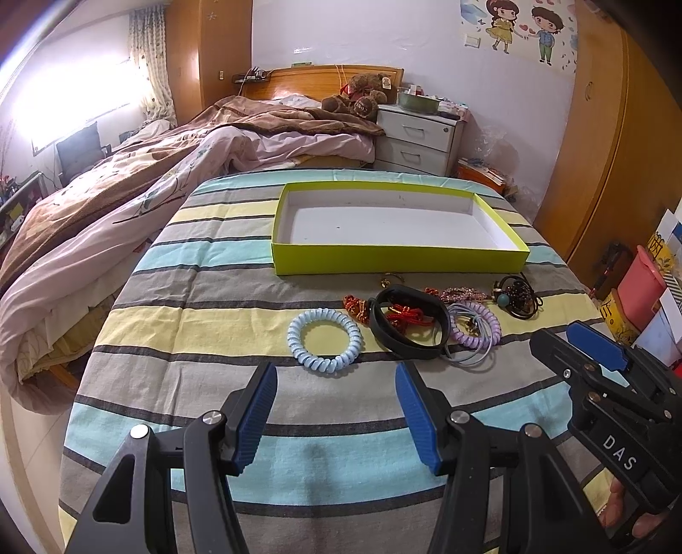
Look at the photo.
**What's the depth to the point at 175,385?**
155 millimeters

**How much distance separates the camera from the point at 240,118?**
1324 millimeters

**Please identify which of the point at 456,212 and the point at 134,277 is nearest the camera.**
the point at 134,277

